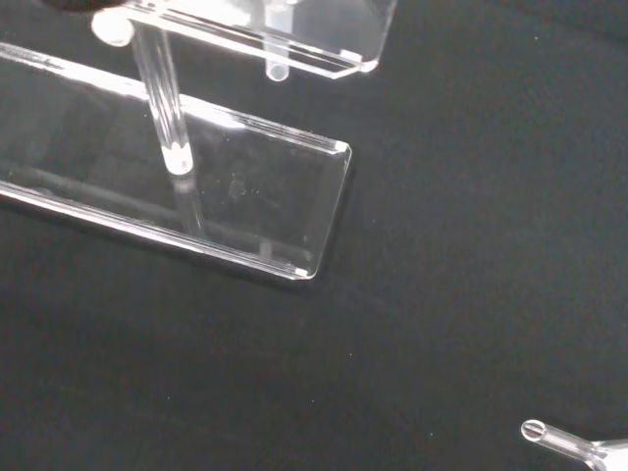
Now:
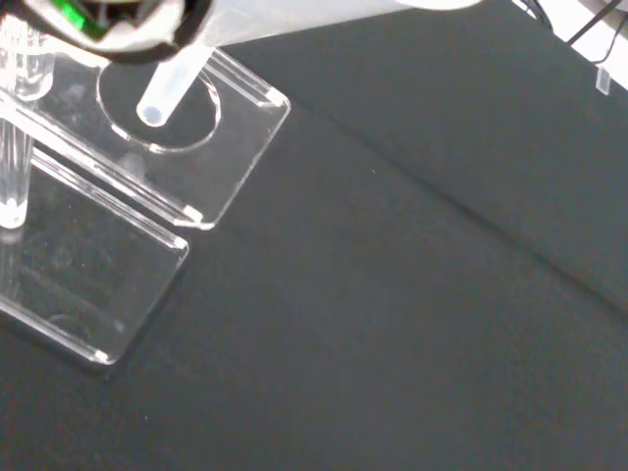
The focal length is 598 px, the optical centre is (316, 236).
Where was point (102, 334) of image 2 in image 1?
[295, 252]
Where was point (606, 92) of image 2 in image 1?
out of view
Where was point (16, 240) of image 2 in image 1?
[190, 185]
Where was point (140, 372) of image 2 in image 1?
[341, 279]
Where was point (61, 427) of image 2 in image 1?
[284, 345]
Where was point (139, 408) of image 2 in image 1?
[351, 314]
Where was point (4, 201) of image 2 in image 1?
[168, 147]
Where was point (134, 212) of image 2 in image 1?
[289, 129]
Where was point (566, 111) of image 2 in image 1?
out of view
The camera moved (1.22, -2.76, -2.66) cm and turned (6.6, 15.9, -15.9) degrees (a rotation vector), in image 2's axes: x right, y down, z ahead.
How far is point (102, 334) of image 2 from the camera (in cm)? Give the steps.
Match in image 1: (295, 252)
Lens distortion: small
Without the rotation = (295, 252) rotated by (-6.6, -15.9, 15.9) degrees = (110, 293)
Parallax in y = 293 − 334 = -41 px
Pixels from centre = 293 − 236 = 57 px
Depth = (focal length × move down − pixels from centre × move ahead) ÷ parallax = (598 × (-2.76) − 57 × (-2.66)) ÷ (-41) = (-1650.48 − (-151.62)) ÷ (-41) = -1498.86 ÷ (-41) = 36.6 cm
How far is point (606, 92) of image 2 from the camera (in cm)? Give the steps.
Match in image 1: out of view, so can't triangulate
Depth ≈ 75.9 cm
